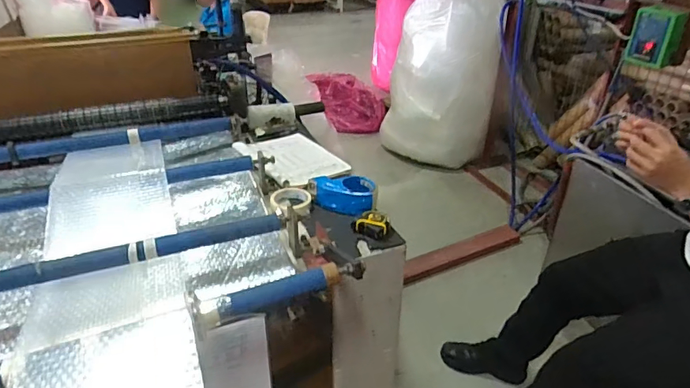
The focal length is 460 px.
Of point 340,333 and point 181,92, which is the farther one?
point 181,92

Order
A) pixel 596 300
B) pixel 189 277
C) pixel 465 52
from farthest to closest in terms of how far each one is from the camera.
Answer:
pixel 465 52
pixel 596 300
pixel 189 277

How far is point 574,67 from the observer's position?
2611mm

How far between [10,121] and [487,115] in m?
2.293

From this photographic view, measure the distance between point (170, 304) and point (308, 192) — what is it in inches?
18.79

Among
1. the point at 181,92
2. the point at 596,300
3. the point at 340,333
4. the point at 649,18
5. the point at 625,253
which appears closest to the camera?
the point at 340,333

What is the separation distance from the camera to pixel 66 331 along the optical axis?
2.157ft

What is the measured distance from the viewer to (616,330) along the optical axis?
111.2 centimetres

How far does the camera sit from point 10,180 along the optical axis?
1.200 metres

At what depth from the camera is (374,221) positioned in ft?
3.260

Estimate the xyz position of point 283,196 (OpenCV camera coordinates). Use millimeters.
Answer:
(-150, 7, 1142)

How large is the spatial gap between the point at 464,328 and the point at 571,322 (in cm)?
37.1

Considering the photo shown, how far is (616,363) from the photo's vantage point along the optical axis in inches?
43.49

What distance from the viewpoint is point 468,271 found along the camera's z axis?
1830 millimetres

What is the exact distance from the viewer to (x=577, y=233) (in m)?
1.838

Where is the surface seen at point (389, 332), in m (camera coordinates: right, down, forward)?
(0.108, 0.334, 1.121)

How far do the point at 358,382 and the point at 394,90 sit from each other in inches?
79.38

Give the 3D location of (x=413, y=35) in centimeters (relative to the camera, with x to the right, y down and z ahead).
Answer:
(38.8, -90.3, 263.7)

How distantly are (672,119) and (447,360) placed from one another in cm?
149.6

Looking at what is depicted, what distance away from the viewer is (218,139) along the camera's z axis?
1378 mm

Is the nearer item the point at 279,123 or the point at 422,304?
the point at 279,123

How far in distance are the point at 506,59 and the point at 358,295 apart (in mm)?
1846

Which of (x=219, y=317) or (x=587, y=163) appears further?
(x=587, y=163)
